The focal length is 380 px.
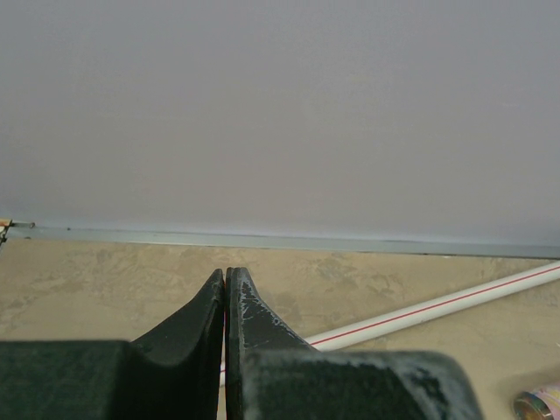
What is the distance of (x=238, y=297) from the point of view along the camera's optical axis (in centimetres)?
10.7

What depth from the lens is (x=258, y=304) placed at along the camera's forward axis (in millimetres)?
103

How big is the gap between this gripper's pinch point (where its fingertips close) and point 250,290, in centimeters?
3.3

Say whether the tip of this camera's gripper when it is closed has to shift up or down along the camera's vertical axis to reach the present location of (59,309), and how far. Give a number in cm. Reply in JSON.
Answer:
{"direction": "down", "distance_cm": 10.8}

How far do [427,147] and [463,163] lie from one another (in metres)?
0.063

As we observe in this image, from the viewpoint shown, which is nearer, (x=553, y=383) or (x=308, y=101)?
(x=308, y=101)

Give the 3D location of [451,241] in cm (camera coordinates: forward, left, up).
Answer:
(64.6, -28.5, -5.4)

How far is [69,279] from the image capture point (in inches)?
20.13

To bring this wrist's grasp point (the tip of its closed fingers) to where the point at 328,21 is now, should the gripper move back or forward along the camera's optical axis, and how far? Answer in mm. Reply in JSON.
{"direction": "forward", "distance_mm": 198}

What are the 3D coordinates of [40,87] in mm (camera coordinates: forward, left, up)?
(379, 254, 130)

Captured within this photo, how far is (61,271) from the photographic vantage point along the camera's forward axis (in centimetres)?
51.7

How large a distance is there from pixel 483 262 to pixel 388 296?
186 millimetres

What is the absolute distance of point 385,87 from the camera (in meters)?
0.404

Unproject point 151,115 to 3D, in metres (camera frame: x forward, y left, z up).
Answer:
(0.416, 0.145, 0.107)

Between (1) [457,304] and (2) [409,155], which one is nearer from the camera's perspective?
(2) [409,155]

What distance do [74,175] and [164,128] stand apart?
159 millimetres

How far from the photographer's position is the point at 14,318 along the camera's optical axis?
466 mm

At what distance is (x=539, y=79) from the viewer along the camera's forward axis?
15.99 inches

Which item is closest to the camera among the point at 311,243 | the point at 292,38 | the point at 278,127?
the point at 292,38

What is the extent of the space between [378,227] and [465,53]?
0.294 meters

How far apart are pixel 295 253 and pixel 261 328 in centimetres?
50.8

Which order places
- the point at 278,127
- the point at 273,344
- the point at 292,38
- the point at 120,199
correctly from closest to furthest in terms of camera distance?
the point at 273,344 → the point at 292,38 → the point at 278,127 → the point at 120,199

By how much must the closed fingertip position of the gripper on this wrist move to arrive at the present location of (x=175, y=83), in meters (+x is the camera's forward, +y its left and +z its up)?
(0.238, 0.091, 0.158)

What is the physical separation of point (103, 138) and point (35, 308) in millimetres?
251

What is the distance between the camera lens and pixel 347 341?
19.43 inches

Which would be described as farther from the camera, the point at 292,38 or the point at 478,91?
the point at 478,91

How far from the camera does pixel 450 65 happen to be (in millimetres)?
387
